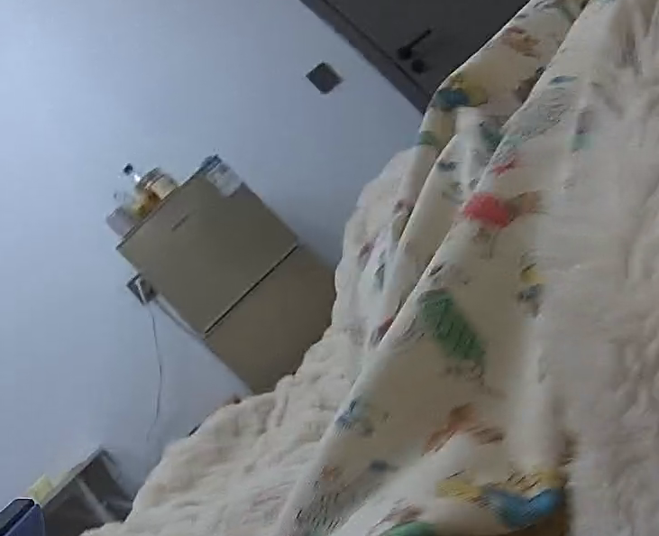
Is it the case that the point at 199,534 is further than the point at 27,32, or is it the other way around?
the point at 27,32

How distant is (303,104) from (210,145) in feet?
1.081

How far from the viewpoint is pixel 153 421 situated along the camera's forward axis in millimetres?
2069

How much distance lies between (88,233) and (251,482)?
1.596 meters

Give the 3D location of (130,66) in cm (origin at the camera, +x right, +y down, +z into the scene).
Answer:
(-63.4, -67.9, 208.0)

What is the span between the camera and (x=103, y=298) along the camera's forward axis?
2.061m

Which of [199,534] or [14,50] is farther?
[14,50]

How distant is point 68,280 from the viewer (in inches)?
80.83

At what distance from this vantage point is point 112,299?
6.766 ft

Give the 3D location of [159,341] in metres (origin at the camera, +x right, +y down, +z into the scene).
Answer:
(-0.540, 0.232, 2.074)

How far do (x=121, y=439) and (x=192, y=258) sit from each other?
0.711 m

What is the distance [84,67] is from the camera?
2.066 meters

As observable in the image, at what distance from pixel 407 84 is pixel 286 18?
0.452 m

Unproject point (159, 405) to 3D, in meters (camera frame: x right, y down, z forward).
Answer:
(-0.543, 0.442, 2.072)

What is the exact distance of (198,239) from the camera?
5.897 ft

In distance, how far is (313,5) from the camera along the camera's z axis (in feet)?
7.009

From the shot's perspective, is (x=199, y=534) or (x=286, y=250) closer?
(x=199, y=534)

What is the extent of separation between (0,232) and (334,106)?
46.63 inches

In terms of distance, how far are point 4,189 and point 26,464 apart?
93.9 cm

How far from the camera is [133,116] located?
81.83 inches

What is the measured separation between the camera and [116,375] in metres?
2.061
